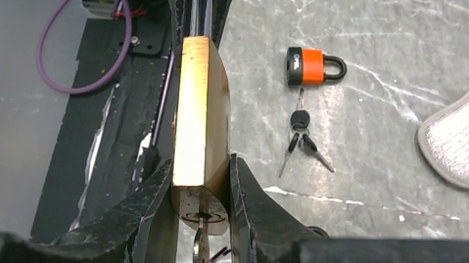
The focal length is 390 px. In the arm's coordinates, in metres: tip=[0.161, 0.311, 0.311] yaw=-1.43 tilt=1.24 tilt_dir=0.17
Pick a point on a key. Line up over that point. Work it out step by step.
Key: pixel (306, 139)
Going straight down, the gripper lands at: (203, 167)
Error right in the picture ~ 0.083 m
Error up in the picture ~ 0.102 m
Picture right, in the arm's axes = (cos(yaw), sin(yaw)) = (cos(-1.43), sin(-1.43)) = (0.140, -0.990)
Picture up, in the arm's axes = (-sin(yaw), cos(yaw)) = (0.990, 0.140)
Move = error right * picture right + error up * picture up = 0.083 * (0.140, -0.990) + 0.102 * (0.990, 0.140) = (0.113, -0.068) m
Goal = tip + move = (0.161, 0.311) + (0.113, -0.068) = (0.274, 0.243) m
Distance to move = sqrt(0.113**2 + (-0.068)**2) = 0.132 m
Lined up already (within 0.02 m)? 0.132 >= 0.02, so no
